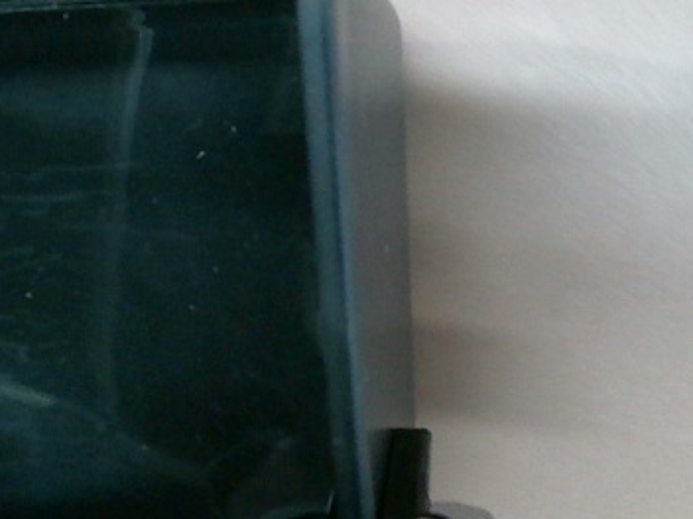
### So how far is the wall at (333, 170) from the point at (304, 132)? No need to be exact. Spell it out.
twelve centimetres

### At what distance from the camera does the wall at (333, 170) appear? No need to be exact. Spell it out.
nine centimetres

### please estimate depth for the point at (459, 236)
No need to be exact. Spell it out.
twenty-four centimetres

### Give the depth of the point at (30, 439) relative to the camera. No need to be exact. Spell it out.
twenty-five centimetres

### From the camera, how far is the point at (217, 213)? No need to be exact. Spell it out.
twenty-two centimetres

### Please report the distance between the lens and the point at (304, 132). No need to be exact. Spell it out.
twenty-one centimetres

